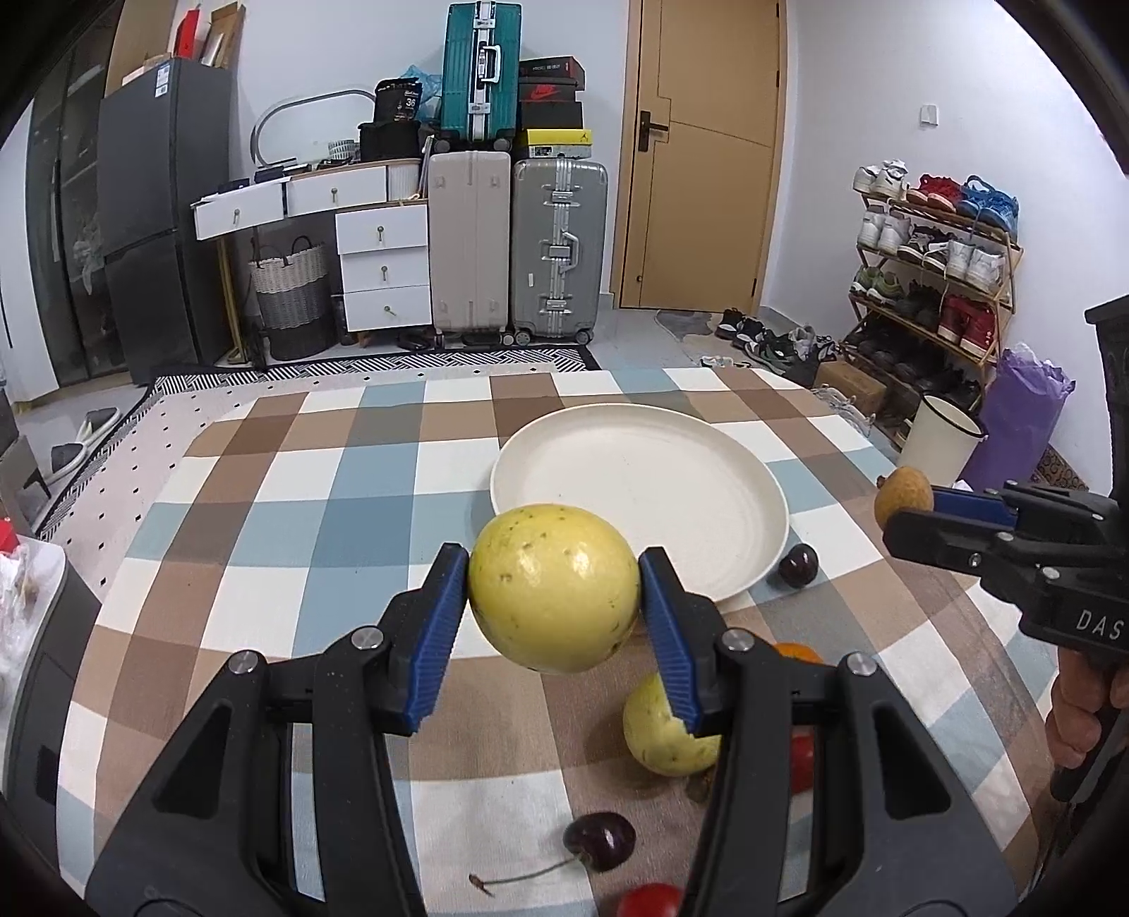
Edge to edge, how wide is the yellow fruit (metres)?
about 0.044m

Find the distance between the yellow fruit and the camera. (in metres)
about 0.098m

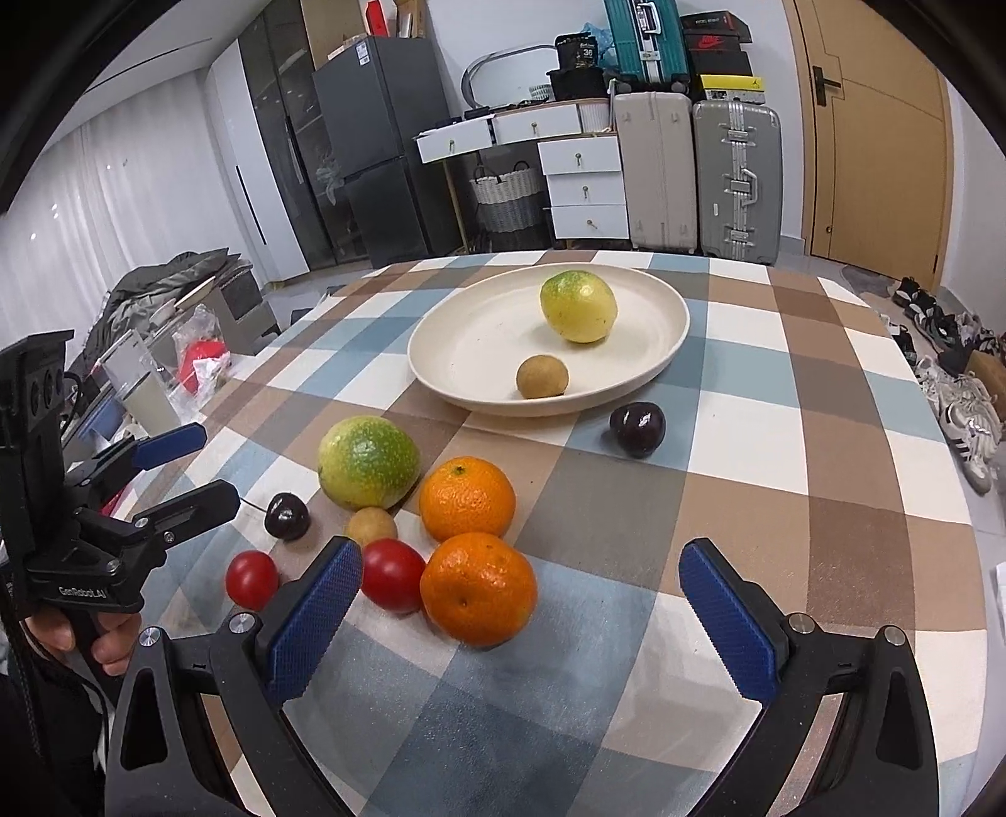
Edge to edge, how wide is the dark plum (metres)?
about 0.026m

Find the distance between the dark plum and the camera. (in metres)
about 0.176m

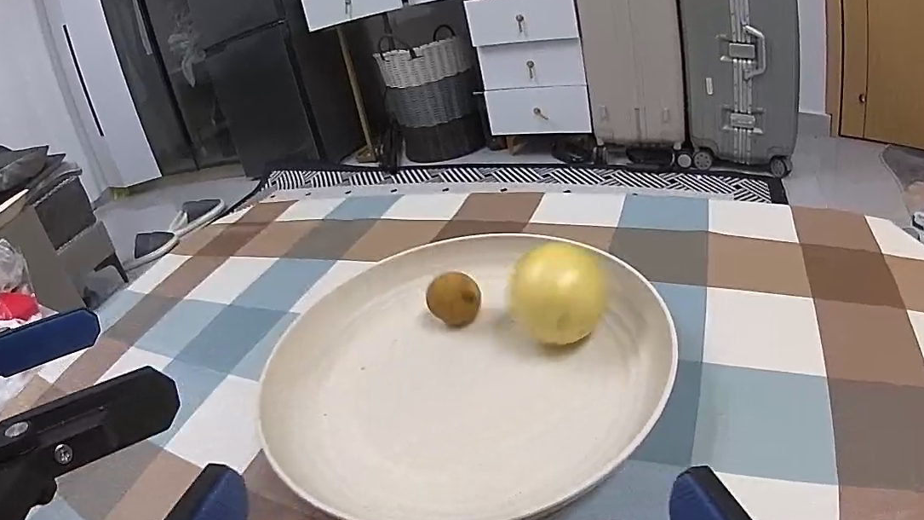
Edge to edge, how wide is the small brown fruit at <452, 297> (metres)?
about 0.030m

Find the distance between the yellow round fruit at <559, 293> and the camera. (in metres)
about 0.235m

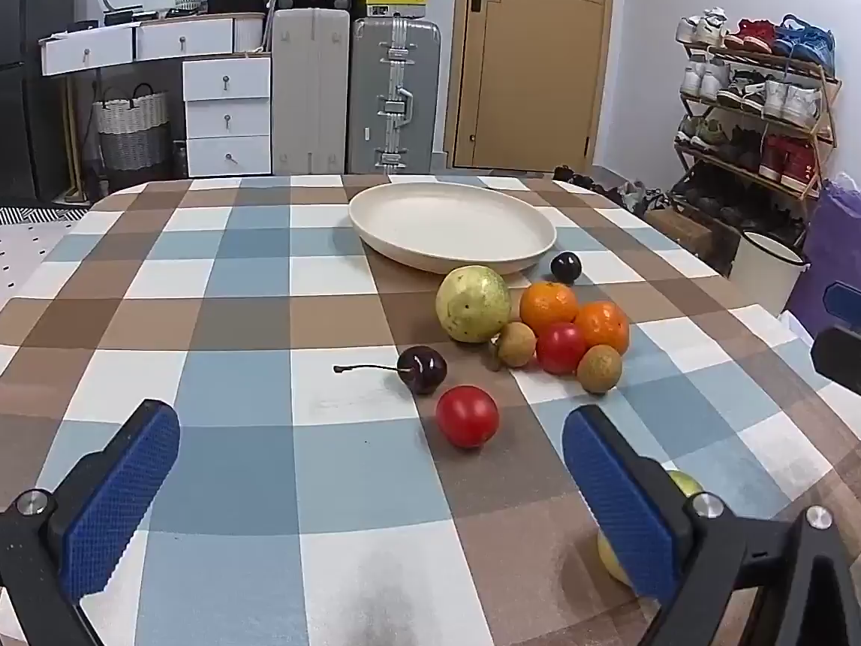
Edge to edge, how wide is the green guava (metres)?
about 0.048m

Find the distance between the dark cherry and the camera. (in metres)
about 0.246m

